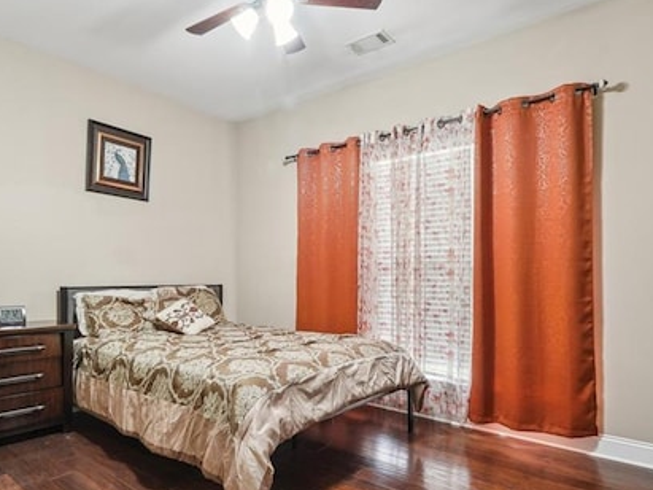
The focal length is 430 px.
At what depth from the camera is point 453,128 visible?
3.33 metres

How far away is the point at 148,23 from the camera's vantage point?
9.36ft

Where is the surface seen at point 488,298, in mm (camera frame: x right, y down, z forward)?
(1080, 378, 3079)

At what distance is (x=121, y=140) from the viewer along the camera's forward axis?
3.56m

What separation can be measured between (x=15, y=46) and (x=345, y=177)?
2.70 metres

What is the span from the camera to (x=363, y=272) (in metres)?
3.62

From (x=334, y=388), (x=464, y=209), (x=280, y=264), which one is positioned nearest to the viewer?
(x=334, y=388)

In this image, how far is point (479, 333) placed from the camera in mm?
3028

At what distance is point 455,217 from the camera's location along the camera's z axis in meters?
3.27

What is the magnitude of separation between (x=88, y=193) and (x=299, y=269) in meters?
1.92

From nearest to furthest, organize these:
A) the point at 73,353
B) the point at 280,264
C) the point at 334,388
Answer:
1. the point at 334,388
2. the point at 73,353
3. the point at 280,264

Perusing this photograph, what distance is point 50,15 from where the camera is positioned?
2.69 m

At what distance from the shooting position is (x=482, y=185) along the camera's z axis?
10.3 feet

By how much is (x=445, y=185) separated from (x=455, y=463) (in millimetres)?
1883

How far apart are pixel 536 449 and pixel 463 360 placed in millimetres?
678

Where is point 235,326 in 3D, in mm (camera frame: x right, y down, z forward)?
(-792, 711, 3568)

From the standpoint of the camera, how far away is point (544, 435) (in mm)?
2867

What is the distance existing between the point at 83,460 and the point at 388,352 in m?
1.94

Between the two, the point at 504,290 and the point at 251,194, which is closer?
the point at 504,290

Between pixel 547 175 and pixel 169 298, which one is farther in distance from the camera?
pixel 169 298

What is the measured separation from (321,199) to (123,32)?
1.98 m

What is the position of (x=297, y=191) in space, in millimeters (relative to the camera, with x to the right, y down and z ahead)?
(-294, -490, 4091)

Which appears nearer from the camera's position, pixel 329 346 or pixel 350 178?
pixel 329 346
